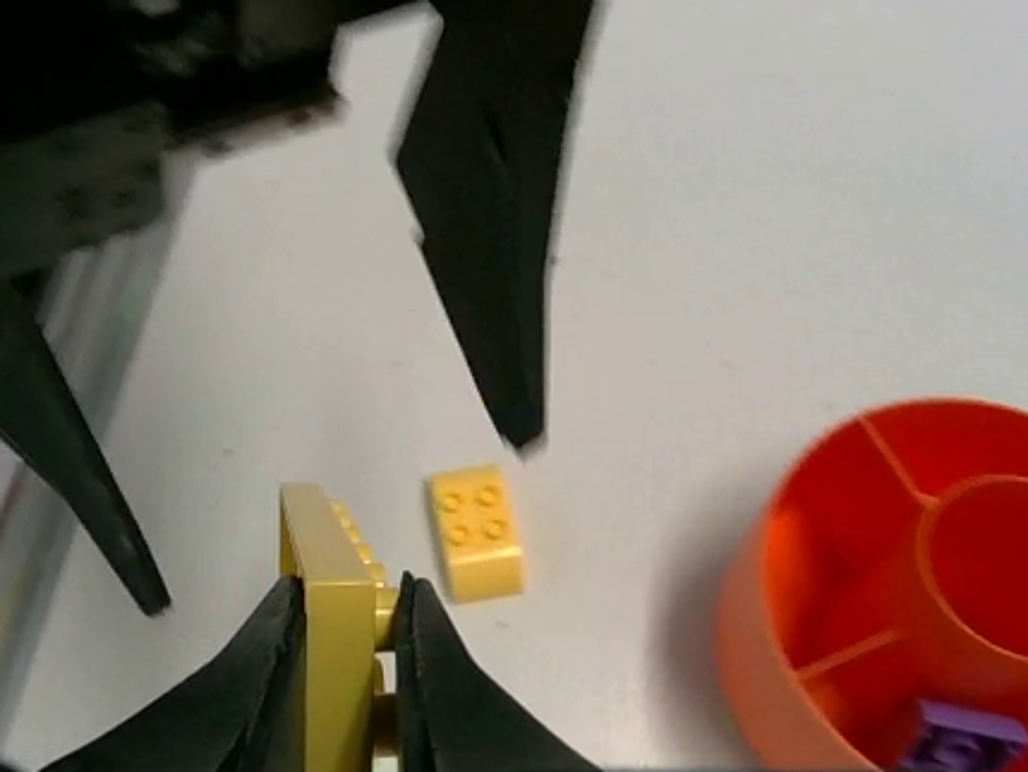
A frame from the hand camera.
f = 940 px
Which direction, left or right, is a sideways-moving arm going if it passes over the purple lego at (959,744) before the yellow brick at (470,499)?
left
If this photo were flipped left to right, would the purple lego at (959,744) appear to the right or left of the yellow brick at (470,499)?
left
